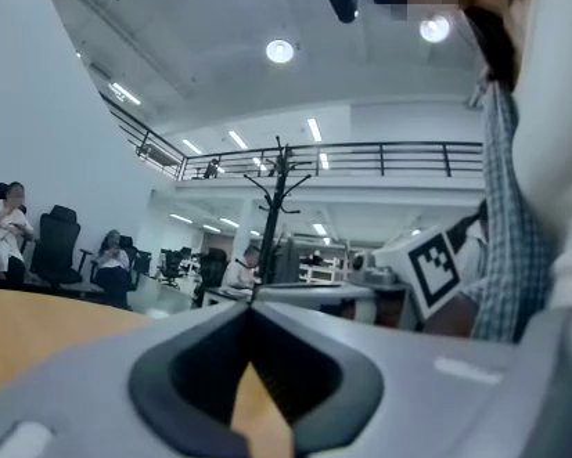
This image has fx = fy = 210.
- If I'm looking through this camera, how far away is the spot at 247,145?
- 616 centimeters
- If I'm looking through this camera, how far away is the spot at 176,20?
- 256 centimeters
- If I'm looking through this camera, how far away is the spot at 125,157?
- 211 centimeters
- If I'm looking through this camera, how far away is the spot at 213,211?
- 497 centimeters
- If I'm looking through this camera, how far away is the spot at 90,133?
- 157 centimeters
